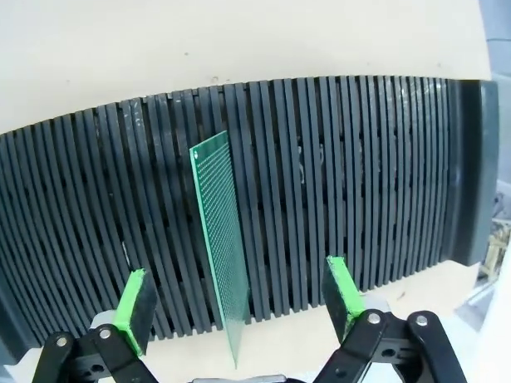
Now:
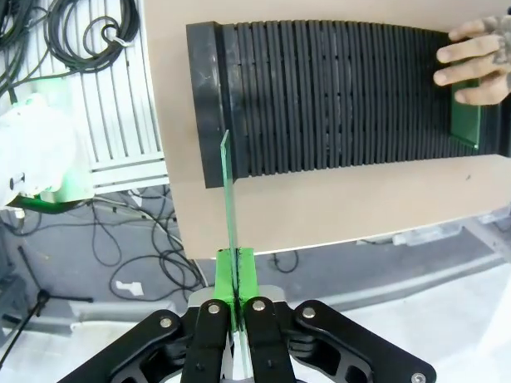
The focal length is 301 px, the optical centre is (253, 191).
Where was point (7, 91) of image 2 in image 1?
out of view
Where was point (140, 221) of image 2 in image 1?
hidden
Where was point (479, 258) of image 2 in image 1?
hidden
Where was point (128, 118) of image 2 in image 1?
out of view
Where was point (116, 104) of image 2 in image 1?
out of view
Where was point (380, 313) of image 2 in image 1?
hidden
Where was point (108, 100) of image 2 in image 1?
out of view
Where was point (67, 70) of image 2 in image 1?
out of view
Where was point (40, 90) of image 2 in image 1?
out of view
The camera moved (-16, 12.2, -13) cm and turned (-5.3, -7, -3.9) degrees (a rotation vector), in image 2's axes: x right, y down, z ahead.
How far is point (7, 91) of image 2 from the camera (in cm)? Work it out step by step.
Same point in image 1: out of view, so can't triangulate
Depth by eye ≈ 41.6 cm
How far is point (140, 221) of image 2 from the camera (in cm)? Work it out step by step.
Same point in image 1: hidden, so can't triangulate
Depth by eye ≈ 133.1 cm
